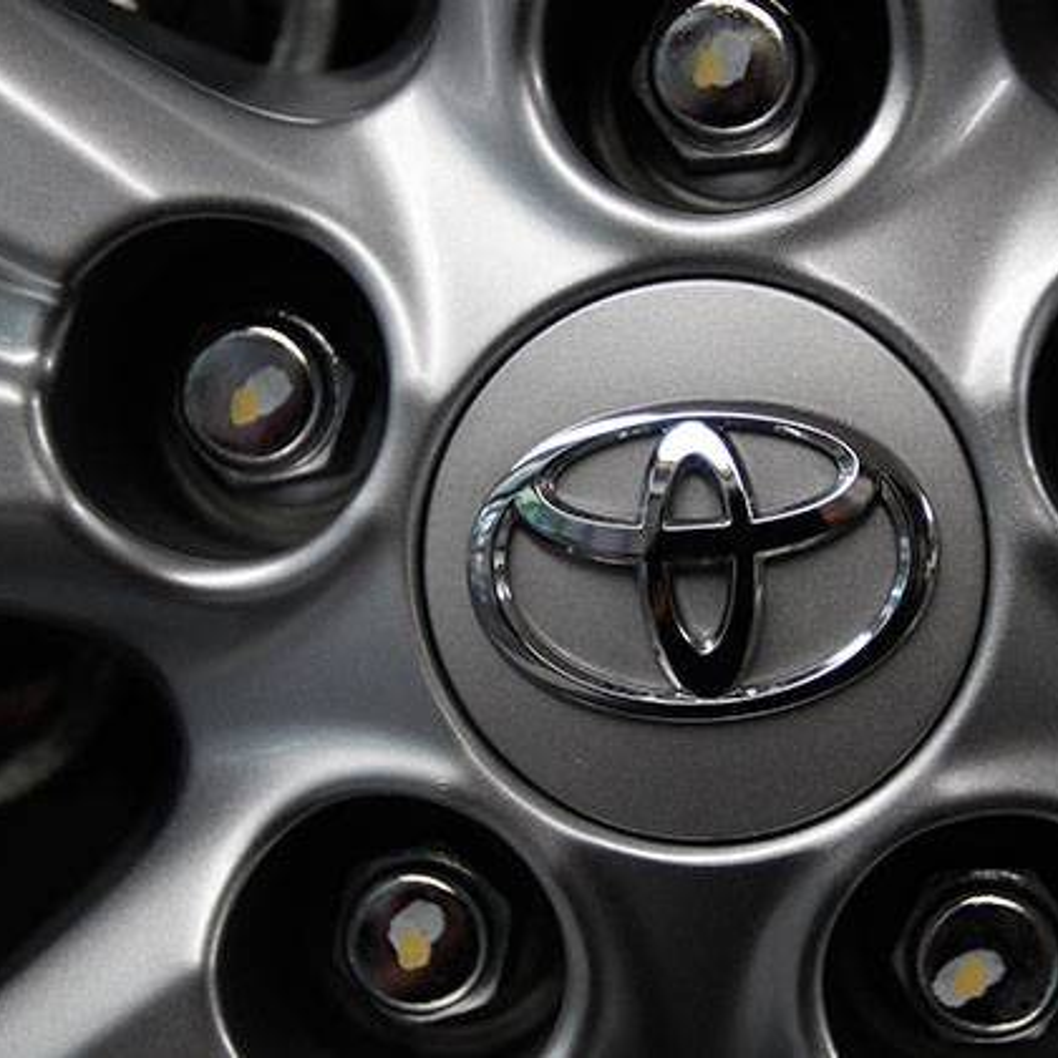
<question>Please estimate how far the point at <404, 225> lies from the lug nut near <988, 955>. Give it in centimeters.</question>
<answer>11.1cm</answer>
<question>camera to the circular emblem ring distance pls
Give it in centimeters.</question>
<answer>39.1cm</answer>
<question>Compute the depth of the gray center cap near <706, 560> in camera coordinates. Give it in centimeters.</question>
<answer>39.2cm</answer>
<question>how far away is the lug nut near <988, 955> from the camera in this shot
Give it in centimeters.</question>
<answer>41.5cm</answer>
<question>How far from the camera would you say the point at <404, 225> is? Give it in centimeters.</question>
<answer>40.8cm</answer>
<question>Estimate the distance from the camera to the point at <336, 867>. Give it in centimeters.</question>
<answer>43.4cm</answer>
